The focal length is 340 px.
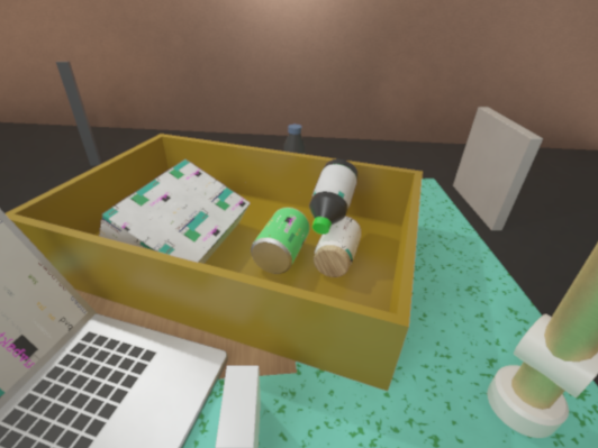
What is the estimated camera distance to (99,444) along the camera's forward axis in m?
0.345

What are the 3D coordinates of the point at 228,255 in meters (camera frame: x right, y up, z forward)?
(-0.130, -0.058, 0.629)

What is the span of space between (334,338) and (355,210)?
39.2 centimetres

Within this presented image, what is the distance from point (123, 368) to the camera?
41.7cm

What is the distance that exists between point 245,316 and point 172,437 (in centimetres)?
15.2

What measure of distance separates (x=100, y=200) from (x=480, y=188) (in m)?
2.420

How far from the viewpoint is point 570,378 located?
334 mm

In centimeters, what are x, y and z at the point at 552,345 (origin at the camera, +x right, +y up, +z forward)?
(24.1, -11.6, 34.0)

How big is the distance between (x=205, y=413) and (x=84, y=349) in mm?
189

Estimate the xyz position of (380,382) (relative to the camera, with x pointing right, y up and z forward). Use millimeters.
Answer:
(99, -193, 420)

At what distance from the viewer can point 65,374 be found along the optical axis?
1.335ft

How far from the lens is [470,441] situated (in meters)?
0.382

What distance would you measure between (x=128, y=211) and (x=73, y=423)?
29.1 cm

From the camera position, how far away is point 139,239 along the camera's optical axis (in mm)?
503

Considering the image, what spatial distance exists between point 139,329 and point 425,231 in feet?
1.833

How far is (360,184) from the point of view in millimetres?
718

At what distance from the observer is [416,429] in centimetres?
38.9

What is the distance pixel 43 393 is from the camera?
0.387 meters
